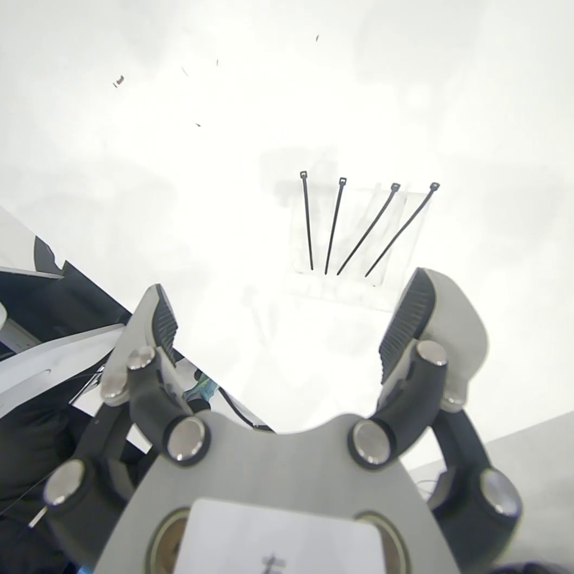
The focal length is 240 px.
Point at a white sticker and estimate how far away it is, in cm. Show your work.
Position in the image: (228, 537)
Edges: (183, 536), (380, 536)
Size in the image = 380 − 183 = 197 px
Actual size ≈ 3.5 cm
Distance = focal length × actual size / size in the image = 240 × 3.5 / 197 = 4.3 cm
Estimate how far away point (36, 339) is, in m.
0.552
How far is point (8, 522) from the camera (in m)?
0.604
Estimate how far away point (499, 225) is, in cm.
19.4
